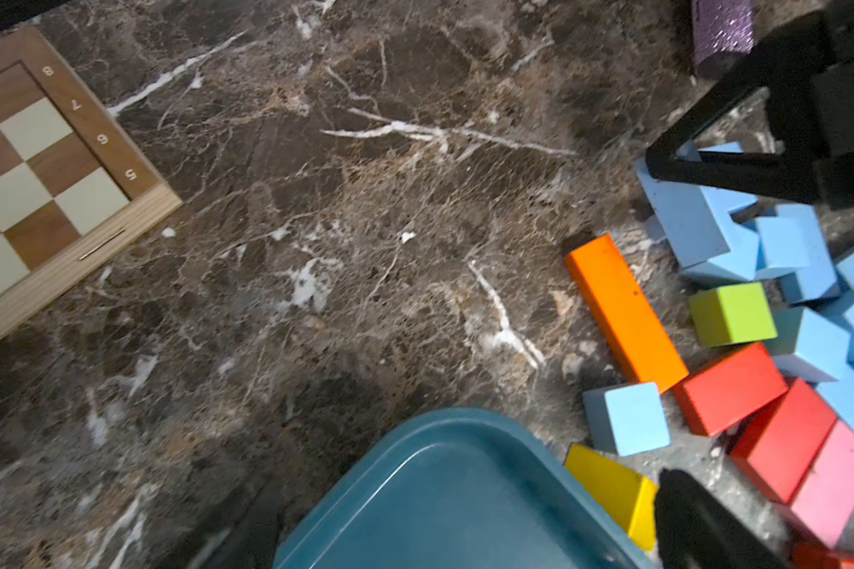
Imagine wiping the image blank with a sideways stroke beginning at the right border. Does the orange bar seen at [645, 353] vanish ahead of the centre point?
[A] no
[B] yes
B
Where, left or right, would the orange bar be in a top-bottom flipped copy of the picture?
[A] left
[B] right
B
